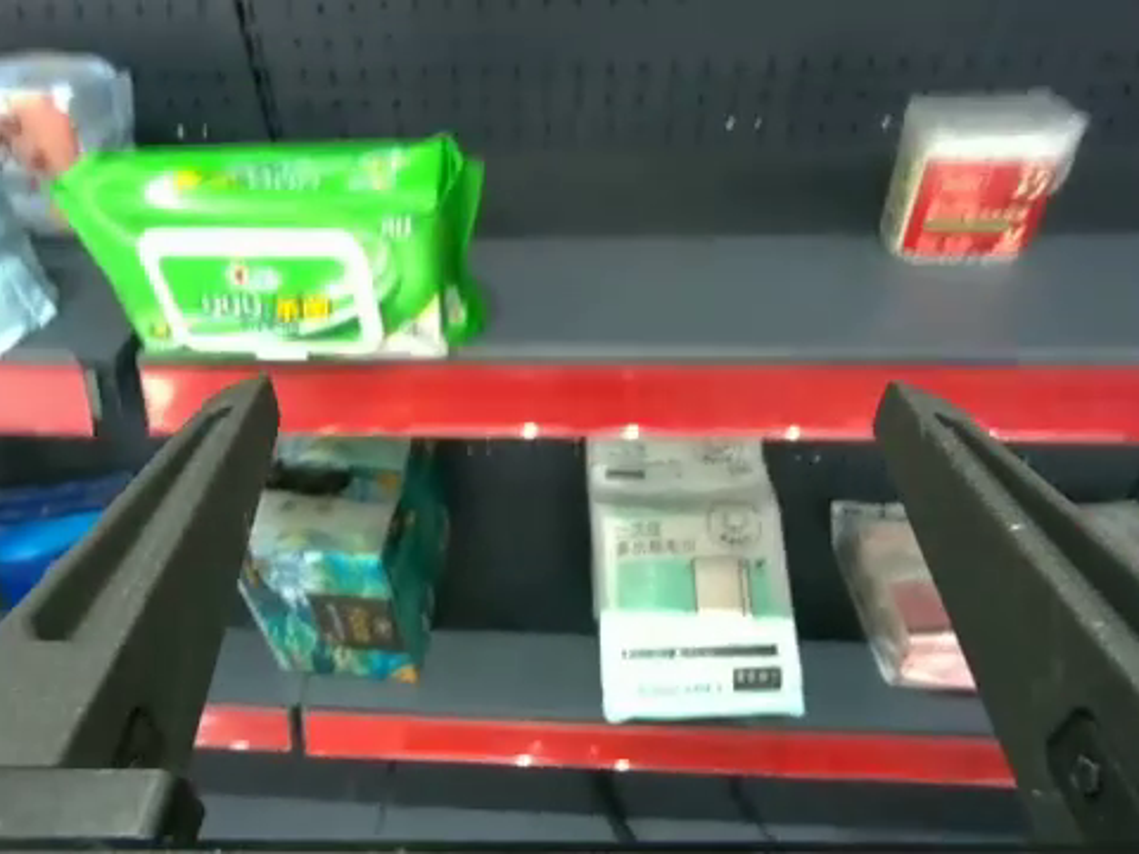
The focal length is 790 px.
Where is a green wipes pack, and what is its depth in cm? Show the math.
Position in the image: (276, 250)
Edges: (266, 145), (271, 359)
Size in pixels = √((271 - 266)² + (359 - 145)²) = 214 px
True size ≈ 11.0 cm
Distance from the camera = focal length × true size / size in pixels = 790 × 11.0 / 214 = 40.6 cm
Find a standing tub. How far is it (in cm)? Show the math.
Position in the image: (981, 179)
Edges: (984, 96), (984, 262)
Size in pixels = 262 - 96 = 166 px
True size ≈ 9.6 cm
Distance from the camera = focal length × true size / size in pixels = 790 × 9.6 / 166 = 45.7 cm
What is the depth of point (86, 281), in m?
0.525
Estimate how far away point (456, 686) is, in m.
0.758
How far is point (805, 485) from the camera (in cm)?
84.5
